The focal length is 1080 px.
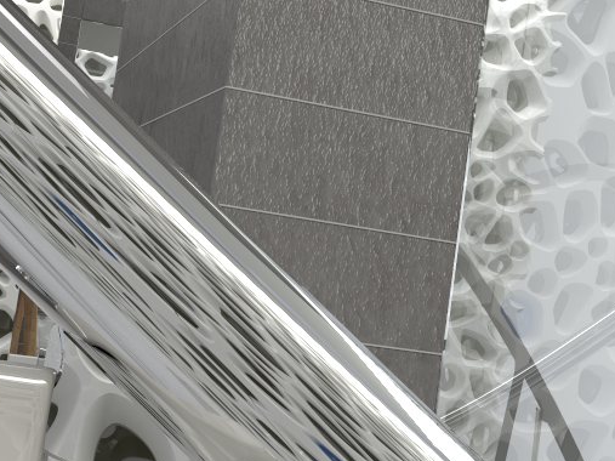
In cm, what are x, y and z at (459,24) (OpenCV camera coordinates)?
(18, -25, 131)

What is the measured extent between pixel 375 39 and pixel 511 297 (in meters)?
0.35

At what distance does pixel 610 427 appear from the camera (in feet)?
4.55

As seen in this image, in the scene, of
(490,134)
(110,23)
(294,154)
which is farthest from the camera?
(110,23)

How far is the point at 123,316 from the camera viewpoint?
11.6 inches

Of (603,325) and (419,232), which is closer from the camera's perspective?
(419,232)

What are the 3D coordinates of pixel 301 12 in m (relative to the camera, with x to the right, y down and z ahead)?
(-0.01, -0.25, 1.24)

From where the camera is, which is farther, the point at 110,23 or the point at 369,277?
the point at 110,23

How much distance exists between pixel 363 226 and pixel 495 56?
271mm

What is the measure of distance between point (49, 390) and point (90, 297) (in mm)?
32

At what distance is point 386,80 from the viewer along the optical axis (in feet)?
4.20

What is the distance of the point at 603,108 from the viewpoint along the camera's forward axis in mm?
1385

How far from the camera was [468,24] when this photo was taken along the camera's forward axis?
1317 mm

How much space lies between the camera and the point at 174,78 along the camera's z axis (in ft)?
4.84

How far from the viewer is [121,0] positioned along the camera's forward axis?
11.8ft

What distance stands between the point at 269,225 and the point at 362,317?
155 millimetres

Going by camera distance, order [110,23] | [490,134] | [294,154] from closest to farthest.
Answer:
[294,154] → [490,134] → [110,23]

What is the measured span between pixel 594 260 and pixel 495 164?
0.59 feet

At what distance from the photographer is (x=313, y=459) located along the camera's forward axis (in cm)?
30

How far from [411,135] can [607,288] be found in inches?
12.7

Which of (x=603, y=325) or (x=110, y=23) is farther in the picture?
(x=110, y=23)

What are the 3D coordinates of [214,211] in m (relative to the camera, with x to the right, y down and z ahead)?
(-0.03, -0.01, 0.31)

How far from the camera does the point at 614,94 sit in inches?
54.7
